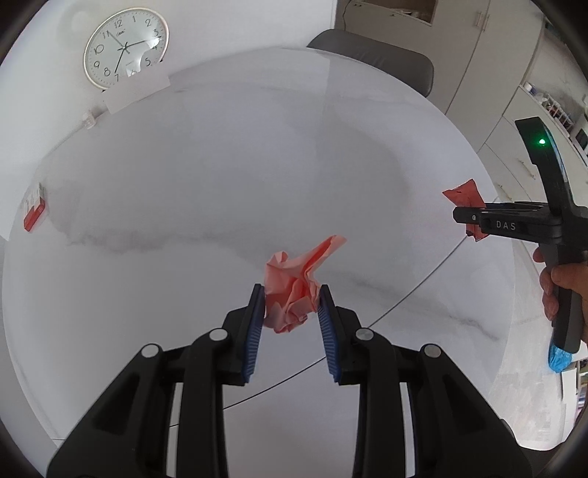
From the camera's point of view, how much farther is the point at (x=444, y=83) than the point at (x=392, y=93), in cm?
69.8 centimeters

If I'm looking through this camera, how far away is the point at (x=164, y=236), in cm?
25.7 centimeters

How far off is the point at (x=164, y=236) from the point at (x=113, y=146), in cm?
30.9 centimeters

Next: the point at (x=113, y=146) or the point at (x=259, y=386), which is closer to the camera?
The point at (x=259, y=386)

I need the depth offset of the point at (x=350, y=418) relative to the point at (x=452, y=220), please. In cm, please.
-10.9 centimeters

